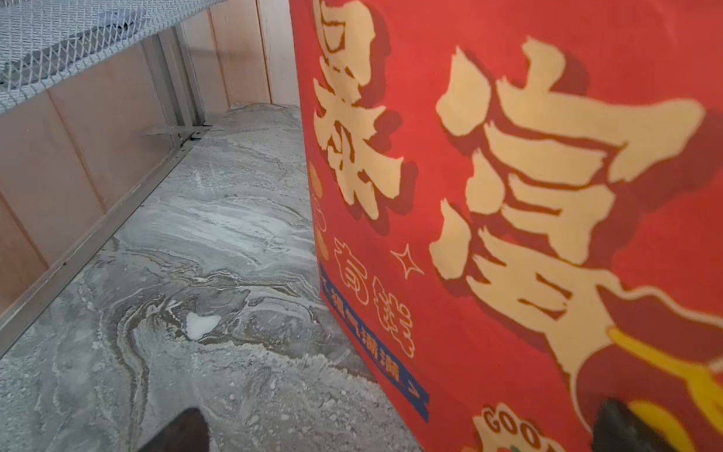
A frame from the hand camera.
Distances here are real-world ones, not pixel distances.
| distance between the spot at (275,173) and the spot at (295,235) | 9.0 centimetres |
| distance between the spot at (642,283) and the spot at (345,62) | 10.4 centimetres |
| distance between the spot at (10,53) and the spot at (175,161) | 22.3 centimetres |
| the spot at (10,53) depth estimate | 20.1 centimetres |
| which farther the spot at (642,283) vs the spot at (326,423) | the spot at (326,423) |
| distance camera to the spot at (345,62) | 13.1 centimetres |
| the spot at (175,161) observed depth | 42.2 centimetres |
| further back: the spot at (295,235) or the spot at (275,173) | the spot at (275,173) |
